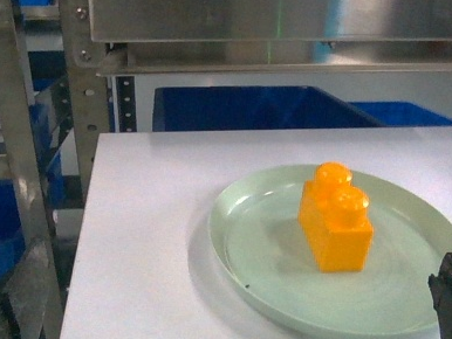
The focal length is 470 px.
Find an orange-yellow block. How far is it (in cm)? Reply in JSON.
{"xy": [331, 216], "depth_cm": 31.3}
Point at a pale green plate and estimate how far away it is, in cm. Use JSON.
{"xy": [378, 304], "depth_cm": 30.3}
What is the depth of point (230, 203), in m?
0.377
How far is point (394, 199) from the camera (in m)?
0.385
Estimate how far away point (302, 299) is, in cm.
30.5
